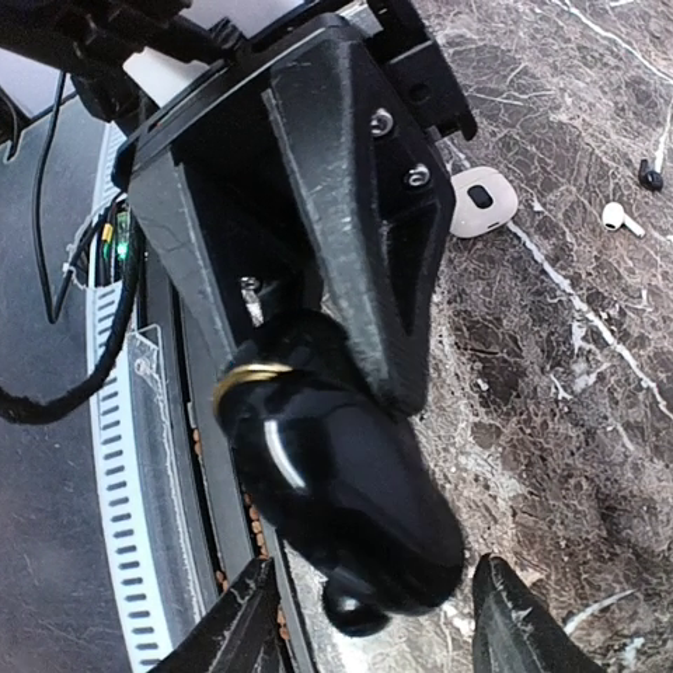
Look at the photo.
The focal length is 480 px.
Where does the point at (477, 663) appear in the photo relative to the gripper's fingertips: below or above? below
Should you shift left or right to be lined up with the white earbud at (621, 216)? right
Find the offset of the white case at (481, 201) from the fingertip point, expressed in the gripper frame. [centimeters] 6.7cm right / 4.0cm up / 23.7cm forward
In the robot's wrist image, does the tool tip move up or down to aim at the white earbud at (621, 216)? up
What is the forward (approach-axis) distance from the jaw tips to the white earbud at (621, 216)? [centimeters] 23.0cm
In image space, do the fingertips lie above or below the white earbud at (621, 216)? below
